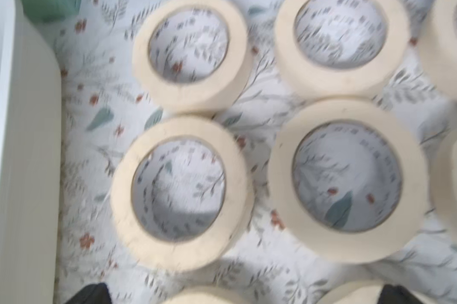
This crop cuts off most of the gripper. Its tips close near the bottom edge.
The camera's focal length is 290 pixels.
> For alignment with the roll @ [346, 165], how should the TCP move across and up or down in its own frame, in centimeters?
It's 8.7 cm right and 4.8 cm down in the gripper's frame.
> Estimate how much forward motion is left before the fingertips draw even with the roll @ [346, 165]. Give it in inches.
Roughly 6.2 in.
